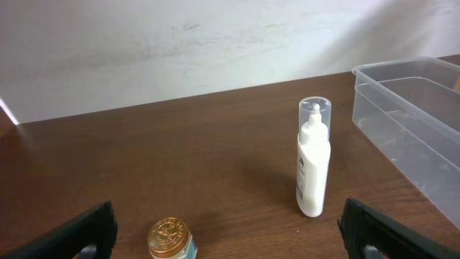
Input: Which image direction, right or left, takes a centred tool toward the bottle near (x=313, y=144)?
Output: right
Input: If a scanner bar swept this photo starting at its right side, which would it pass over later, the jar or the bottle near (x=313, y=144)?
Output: the jar
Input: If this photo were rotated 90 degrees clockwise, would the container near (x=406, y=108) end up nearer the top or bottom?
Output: bottom
